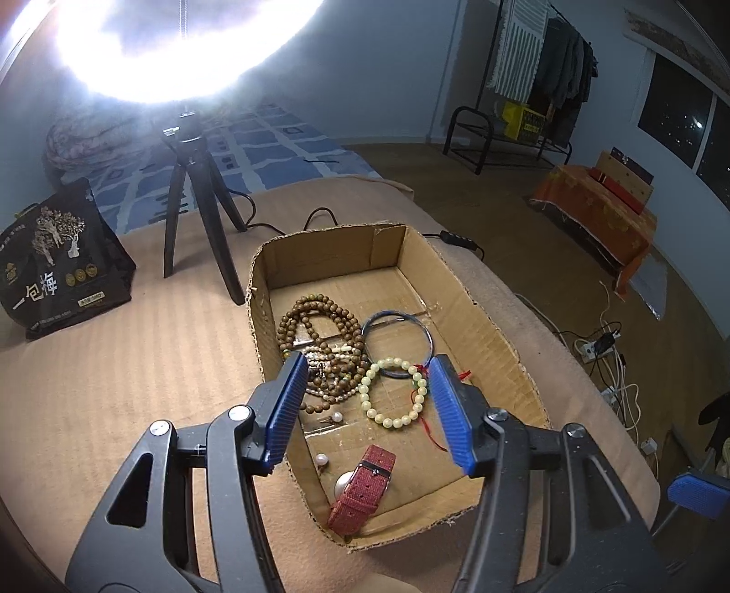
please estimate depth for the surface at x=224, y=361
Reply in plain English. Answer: It's about 23.3 centimetres away.
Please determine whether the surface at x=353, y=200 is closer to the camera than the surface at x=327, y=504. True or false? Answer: False
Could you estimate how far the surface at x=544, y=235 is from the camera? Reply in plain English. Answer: Looks like 116.1 centimetres.
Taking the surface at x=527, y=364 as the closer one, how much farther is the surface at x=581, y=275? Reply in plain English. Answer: Depth difference is 71.7 centimetres.
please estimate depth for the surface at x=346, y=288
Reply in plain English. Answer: Looks like 30.6 centimetres.
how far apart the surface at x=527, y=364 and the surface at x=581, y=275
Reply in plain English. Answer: They're about 107.0 centimetres apart.
